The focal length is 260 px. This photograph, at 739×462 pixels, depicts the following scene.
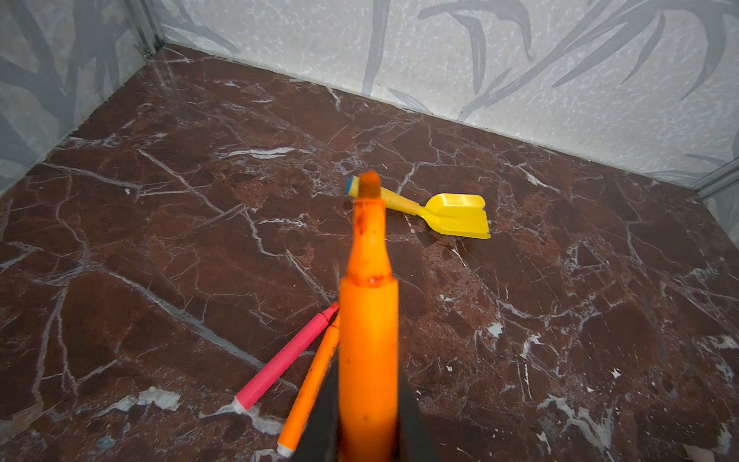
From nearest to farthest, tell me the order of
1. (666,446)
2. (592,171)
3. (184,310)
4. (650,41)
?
(184,310) < (666,446) < (650,41) < (592,171)

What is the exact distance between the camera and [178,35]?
460 millimetres

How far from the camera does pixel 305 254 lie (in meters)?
0.303

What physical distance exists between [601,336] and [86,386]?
1.780 ft

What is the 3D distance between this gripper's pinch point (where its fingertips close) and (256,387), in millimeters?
173

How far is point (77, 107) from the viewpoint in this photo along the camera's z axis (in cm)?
36.9

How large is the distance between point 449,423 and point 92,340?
1.074 ft

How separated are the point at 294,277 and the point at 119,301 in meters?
0.157

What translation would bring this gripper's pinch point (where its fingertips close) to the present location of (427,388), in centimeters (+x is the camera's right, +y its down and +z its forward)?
(6.0, 9.8, 16.6)

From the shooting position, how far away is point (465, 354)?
28.6cm

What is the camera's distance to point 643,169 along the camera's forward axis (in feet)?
1.977

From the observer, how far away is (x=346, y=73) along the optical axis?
0.493 metres

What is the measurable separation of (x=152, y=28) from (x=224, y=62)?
124mm

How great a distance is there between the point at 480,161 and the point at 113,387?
1.760 feet

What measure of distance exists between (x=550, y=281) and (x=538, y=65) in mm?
357

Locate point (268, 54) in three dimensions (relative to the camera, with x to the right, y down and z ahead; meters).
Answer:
(-0.183, -0.301, 0.478)

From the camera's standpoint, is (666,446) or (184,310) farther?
(666,446)

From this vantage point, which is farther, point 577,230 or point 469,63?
point 469,63

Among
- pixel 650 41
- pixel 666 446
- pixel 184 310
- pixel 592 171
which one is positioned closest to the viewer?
pixel 184 310

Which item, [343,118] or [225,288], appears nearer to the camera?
[225,288]

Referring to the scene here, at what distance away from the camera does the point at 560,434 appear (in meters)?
0.265

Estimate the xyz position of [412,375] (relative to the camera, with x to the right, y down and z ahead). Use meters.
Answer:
(0.044, 0.138, 0.263)

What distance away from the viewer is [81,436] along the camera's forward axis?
0.193 meters

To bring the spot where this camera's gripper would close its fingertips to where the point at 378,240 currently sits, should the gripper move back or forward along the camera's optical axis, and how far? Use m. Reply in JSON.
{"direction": "back", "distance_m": 0.033}

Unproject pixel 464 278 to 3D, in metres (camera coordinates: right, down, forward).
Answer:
(0.124, 0.058, 0.335)

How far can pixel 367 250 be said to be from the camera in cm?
6.0

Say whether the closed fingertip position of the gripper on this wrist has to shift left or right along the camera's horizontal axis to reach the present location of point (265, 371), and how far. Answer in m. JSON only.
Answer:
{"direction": "left", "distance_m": 0.089}
